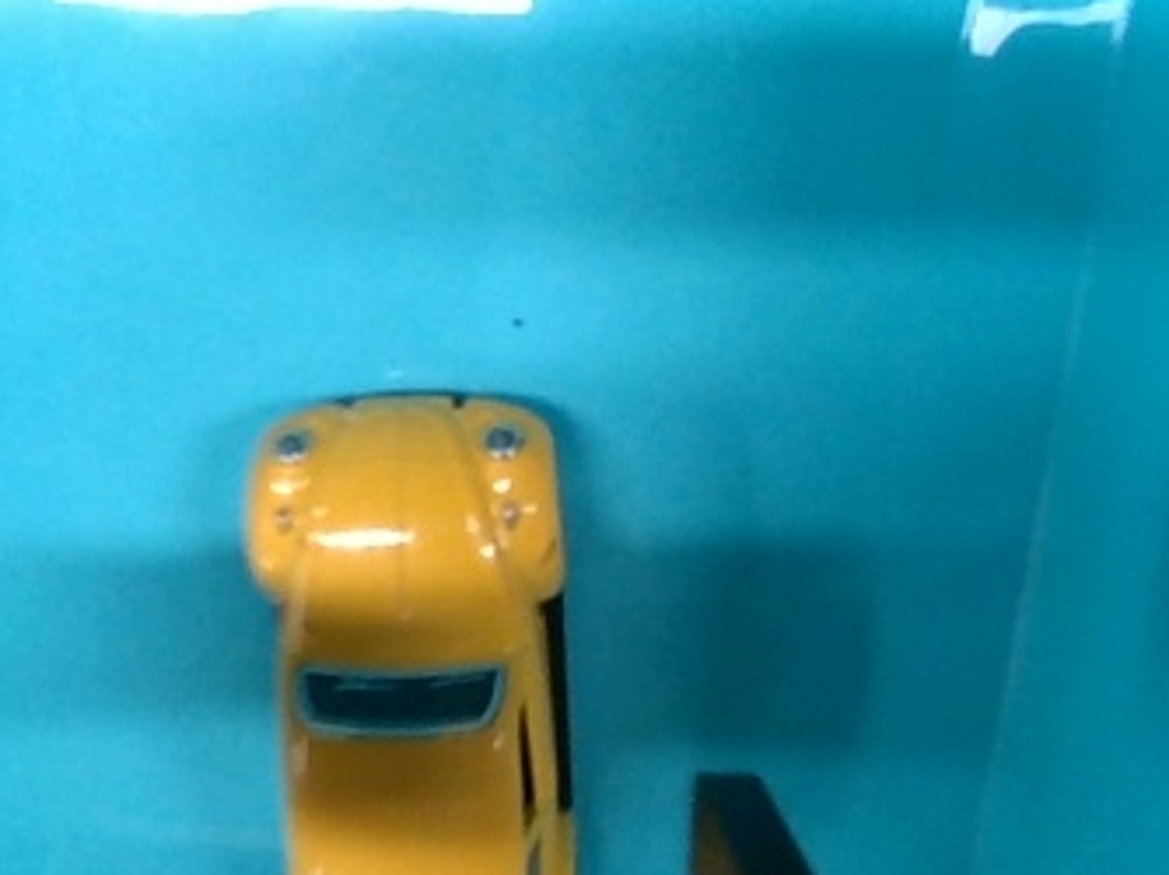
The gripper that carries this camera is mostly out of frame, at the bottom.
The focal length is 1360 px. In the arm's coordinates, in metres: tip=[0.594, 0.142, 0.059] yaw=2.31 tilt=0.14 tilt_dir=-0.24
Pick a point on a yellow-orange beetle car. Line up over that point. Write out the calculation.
Yellow-orange beetle car: at (407, 561)
Where the gripper would land: (343, 747)
Error right in the picture ≈ 0.009 m
Error up in the picture ≈ 0.027 m
Picture right, in the arm's axes = (cos(yaw), sin(yaw)) = (cos(2.31), sin(2.31)) = (-0.674, 0.739)
Picture up, in the arm's axes = (-sin(yaw), cos(yaw)) = (-0.739, -0.674)
Move = error right × picture right + error up × picture up = 0.009 × (-0.674, 0.739) + 0.027 × (-0.739, -0.674) = (-0.026, -0.012) m
Target = tip + move = (0.594, 0.142) + (-0.026, -0.012) = (0.568, 0.130) m
Distance to move = √((-0.026)² + (-0.012)²) = 0.029 m
Lined up before the move (within 0.02 m)? 0.029 ≥ 0.02, so no
